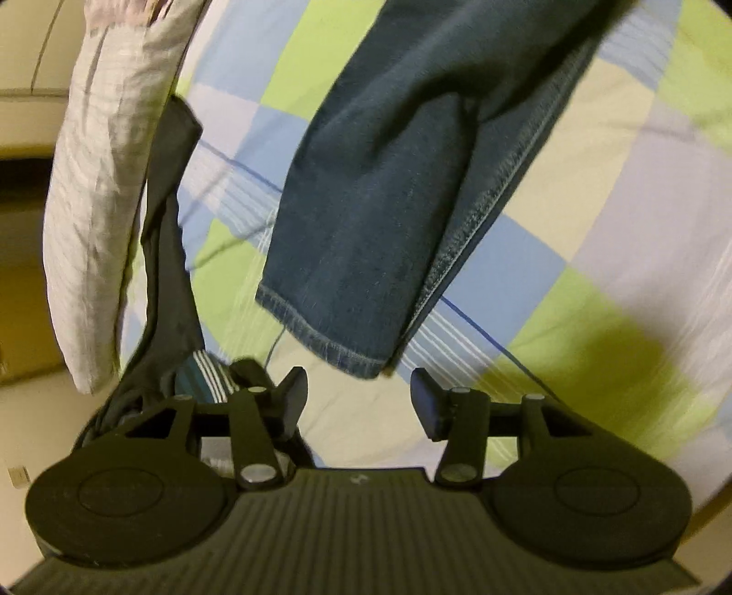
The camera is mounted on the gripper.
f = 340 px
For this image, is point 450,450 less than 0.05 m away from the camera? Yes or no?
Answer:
no
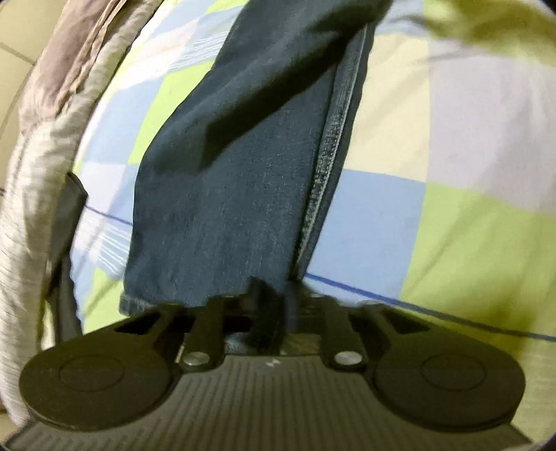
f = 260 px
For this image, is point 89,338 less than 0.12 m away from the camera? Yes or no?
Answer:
yes
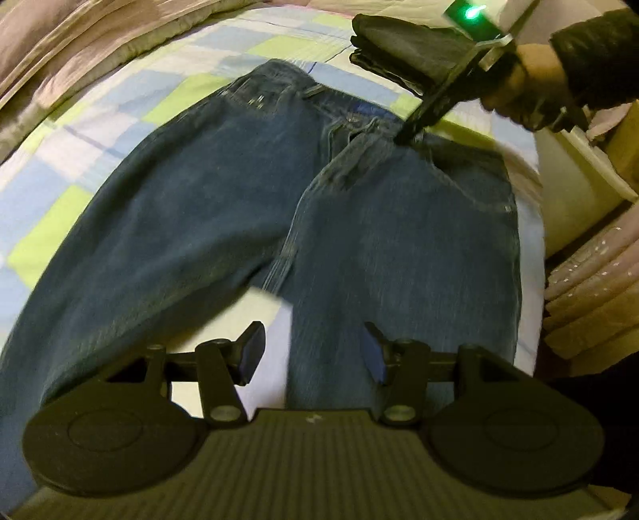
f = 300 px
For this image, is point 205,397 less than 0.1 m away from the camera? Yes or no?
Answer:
yes
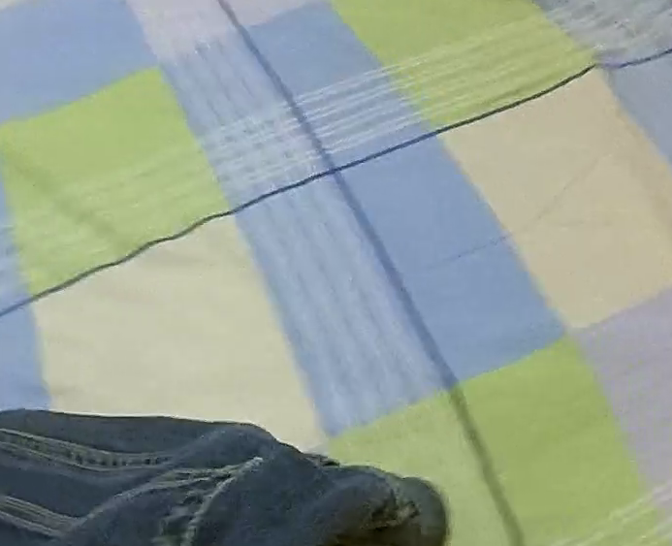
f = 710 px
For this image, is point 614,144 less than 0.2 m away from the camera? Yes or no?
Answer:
no
